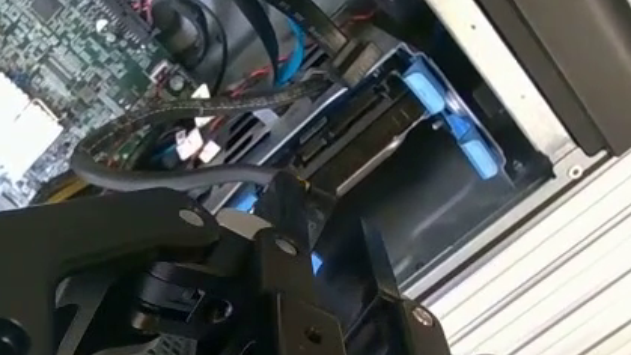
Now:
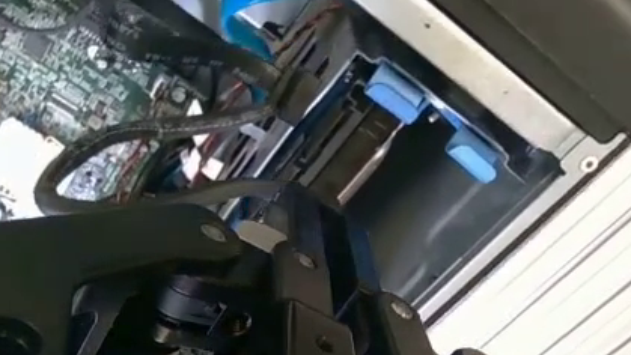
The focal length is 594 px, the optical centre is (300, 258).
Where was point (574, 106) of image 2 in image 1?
[572, 118]
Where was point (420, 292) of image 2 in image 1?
[410, 275]
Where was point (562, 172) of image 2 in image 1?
[553, 176]
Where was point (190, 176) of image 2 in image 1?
[184, 157]
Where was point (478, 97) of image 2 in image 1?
[501, 96]
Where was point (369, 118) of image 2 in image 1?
[397, 105]
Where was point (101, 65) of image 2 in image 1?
[109, 39]
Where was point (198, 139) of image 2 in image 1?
[200, 120]
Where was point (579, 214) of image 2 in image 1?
[510, 261]
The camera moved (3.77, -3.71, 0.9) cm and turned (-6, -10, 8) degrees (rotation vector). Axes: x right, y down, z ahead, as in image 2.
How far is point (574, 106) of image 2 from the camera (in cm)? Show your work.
Match in image 1: (572, 118)
Lens distortion: small
With the camera's turn undone = (572, 118) rotated by (6, 10, -8) degrees = (692, -18)
Shift in y = -18 − 106 = -124 px
Pixels from centre = -18 − 258 = -276 px
Depth = (focal length × move down − pixels from centre × move ahead) ÷ shift = (594 × (-3.71) − (-276) × 0.9) ÷ (-124) = (-2203.74 − (-248.4)) ÷ (-124) = -1955.34 ÷ (-124) = 15.8 cm
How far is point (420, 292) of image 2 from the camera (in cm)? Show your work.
Match in image 1: (410, 275)
Lens distortion: small
With the camera's turn undone = (410, 275) rotated by (6, 10, -8) degrees = (519, 188)
Shift in y = 188 − 292 = -104 px
Pixels from centre = 188 − 258 = -70 px
Depth = (focal length × move down − pixels from centre × move ahead) ÷ shift = (594 × (-3.71) − (-70) × 0.9) ÷ (-104) = (-2203.74 − (-63)) ÷ (-104) = -2140.74 ÷ (-104) = 20.6 cm
